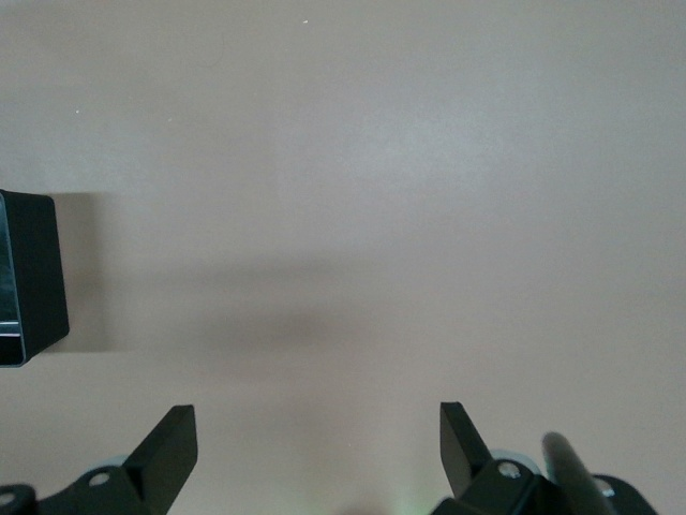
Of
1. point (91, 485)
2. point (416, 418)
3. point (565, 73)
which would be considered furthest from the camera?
point (416, 418)

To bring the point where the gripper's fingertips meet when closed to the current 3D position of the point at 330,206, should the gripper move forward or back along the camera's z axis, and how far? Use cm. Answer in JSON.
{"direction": "forward", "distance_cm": 45.2}

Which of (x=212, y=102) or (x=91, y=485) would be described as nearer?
(x=91, y=485)

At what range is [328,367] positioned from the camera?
65.2cm

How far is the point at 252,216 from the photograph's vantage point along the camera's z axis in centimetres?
62.2

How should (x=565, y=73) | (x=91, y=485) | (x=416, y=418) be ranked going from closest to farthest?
1. (x=91, y=485)
2. (x=565, y=73)
3. (x=416, y=418)

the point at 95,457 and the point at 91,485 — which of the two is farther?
the point at 95,457

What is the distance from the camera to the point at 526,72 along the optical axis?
1.895ft

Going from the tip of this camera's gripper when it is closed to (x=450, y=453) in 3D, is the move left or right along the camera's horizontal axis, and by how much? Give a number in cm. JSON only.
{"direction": "right", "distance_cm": 4.8}

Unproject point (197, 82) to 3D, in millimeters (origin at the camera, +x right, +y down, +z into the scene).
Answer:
(-214, -256, 596)

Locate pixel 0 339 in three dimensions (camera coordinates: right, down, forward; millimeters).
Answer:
(-512, 119, 609)

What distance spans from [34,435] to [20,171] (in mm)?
434

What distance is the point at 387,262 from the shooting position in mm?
625

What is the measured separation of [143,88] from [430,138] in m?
0.424

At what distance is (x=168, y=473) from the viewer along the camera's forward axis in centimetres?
12.7

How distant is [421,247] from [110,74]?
52.1 centimetres

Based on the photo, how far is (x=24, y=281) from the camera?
55.2 cm

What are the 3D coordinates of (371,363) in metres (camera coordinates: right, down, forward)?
(0.040, 0.162, 0.649)

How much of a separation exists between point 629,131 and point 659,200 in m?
0.110

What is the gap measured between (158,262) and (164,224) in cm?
6.0

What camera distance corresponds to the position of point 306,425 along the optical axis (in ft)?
2.194

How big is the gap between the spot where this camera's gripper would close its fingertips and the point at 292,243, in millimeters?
475

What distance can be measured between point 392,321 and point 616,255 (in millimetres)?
346

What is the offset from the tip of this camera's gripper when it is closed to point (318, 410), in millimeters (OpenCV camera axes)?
(-32, 183, 500)

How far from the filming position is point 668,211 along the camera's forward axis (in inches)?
23.56

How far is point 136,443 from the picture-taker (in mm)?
683

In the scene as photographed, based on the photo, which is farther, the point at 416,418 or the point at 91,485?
the point at 416,418
